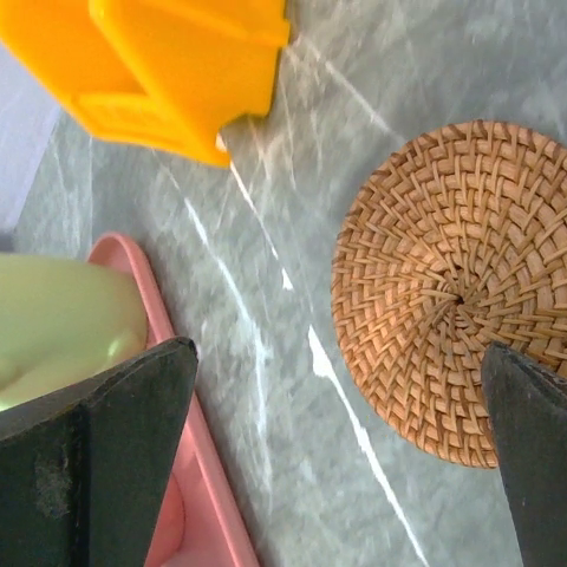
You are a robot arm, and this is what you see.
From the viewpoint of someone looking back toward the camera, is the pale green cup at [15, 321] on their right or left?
Right.
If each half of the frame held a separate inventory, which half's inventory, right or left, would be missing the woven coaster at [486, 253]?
Left.
